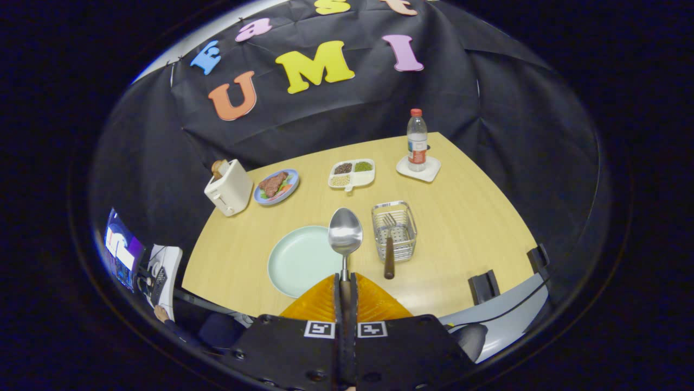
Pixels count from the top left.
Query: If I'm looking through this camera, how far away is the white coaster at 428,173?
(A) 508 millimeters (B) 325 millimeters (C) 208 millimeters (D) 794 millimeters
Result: A
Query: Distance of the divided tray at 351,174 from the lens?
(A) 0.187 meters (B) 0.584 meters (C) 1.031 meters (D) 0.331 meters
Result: B
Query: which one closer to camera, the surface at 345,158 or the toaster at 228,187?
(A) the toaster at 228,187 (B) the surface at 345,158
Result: A
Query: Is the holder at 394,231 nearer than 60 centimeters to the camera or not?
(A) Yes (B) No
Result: A
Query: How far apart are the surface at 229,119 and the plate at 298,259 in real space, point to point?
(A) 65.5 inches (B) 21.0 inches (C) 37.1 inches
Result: C
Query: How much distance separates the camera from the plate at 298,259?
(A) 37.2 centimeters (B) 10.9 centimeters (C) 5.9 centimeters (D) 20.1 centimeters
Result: A
